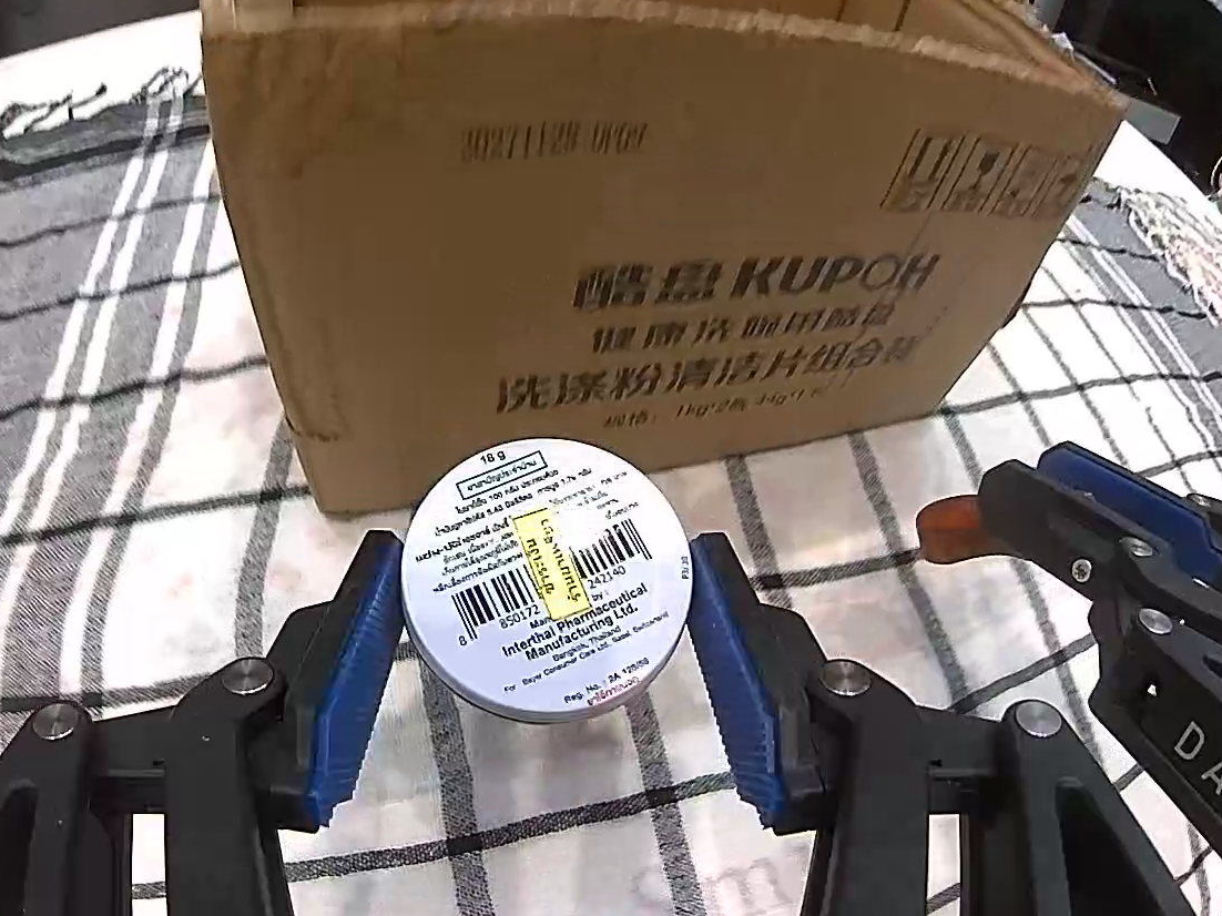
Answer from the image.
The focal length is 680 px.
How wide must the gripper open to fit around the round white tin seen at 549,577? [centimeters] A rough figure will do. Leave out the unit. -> 5
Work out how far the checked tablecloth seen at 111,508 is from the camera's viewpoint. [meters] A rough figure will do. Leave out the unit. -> 0.19
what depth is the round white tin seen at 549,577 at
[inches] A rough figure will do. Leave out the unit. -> 4
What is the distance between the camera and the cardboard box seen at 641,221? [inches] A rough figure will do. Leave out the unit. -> 5
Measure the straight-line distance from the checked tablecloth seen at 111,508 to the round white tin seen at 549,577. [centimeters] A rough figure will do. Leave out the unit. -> 17
